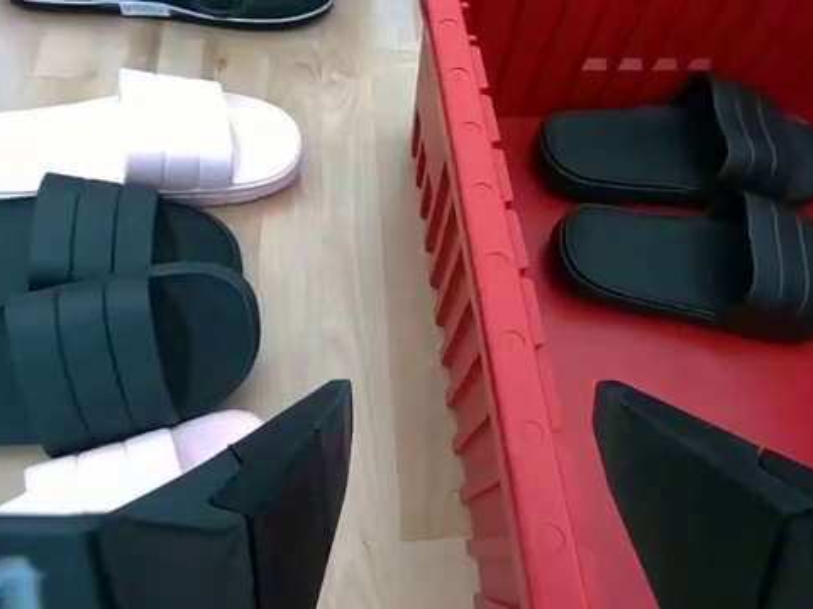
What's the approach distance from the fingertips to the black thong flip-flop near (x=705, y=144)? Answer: about 0.380 m
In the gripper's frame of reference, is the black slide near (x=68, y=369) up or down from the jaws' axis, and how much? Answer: down 0.072 m
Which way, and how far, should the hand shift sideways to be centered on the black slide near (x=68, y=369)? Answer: left 0.191 m
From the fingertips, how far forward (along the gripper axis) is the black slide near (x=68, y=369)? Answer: about 0.154 m
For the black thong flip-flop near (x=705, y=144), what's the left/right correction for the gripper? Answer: right 0.228 m
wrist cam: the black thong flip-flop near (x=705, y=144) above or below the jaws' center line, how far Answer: up 0.023 m
